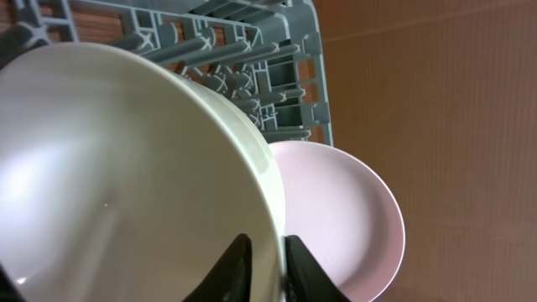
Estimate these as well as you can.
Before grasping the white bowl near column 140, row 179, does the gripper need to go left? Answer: Yes.
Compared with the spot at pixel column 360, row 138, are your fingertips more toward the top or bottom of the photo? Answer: Bottom.
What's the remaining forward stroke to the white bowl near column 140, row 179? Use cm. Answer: 4.3
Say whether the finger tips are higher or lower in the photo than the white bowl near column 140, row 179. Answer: Lower.
